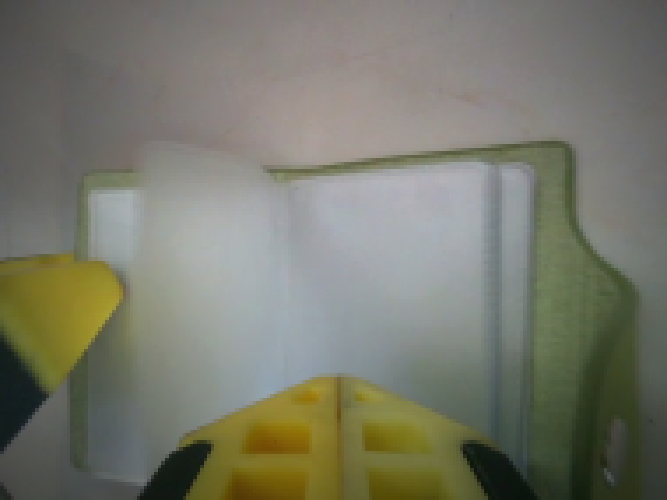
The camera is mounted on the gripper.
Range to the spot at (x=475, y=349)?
Its depth is about 0.101 m.
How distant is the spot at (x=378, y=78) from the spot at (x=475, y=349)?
I'd say 0.079 m.
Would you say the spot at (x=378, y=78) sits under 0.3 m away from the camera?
Yes.
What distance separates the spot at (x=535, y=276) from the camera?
That's 0.093 m.
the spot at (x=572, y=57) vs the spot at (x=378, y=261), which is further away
Looks like the spot at (x=378, y=261).
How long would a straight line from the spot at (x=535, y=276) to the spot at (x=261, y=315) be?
Roughly 0.084 m in a straight line.
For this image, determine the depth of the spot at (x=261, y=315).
Roughly 0.137 m.
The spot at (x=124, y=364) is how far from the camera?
The spot at (x=124, y=364) sits about 0.134 m away.
